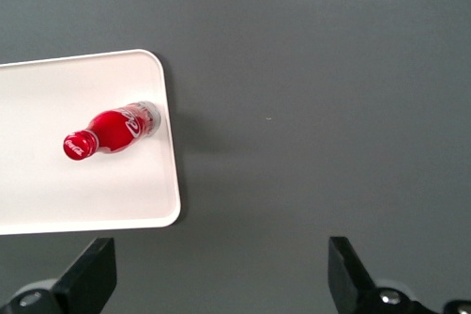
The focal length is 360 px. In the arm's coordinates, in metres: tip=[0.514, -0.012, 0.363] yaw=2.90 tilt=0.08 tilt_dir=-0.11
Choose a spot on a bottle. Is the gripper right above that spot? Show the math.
Bottle: at (116, 128)
Going straight down, the gripper lands at: (255, 119)
Error right in the image ≈ -0.156 m
Error up in the image ≈ 0.008 m (measured parallel to the ground, though from here the point appears below the landing spot)
Image right, in the arm's axes = (cos(yaw), sin(yaw)) = (cos(2.90), sin(2.90)) = (-0.971, 0.239)
Image up, in the arm's axes = (-sin(yaw), cos(yaw)) = (-0.239, -0.971)
Move = error right × image right + error up × image up = -0.156 × (-0.971, 0.239) + 0.008 × (-0.239, -0.971) = (0.150, -0.045) m
Goal = tip + move = (0.514, -0.012) + (0.150, -0.045) = (0.664, -0.057) m
Length of the move = √(0.150² + (-0.045)²) = 0.157 m
Lined up (within 0.02 m)? 0.157 ≥ 0.02, so no
